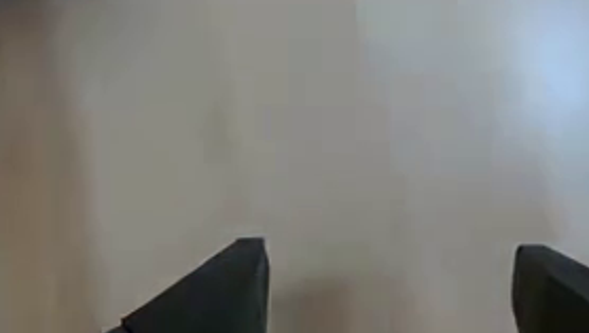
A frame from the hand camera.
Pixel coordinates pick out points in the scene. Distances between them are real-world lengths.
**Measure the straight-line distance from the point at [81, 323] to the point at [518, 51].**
About 154 millimeters

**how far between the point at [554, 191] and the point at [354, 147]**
About 59 millimeters

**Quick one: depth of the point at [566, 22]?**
About 195 millimeters

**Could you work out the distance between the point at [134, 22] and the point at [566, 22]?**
About 131 millimeters

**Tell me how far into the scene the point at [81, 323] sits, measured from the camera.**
About 215 millimeters

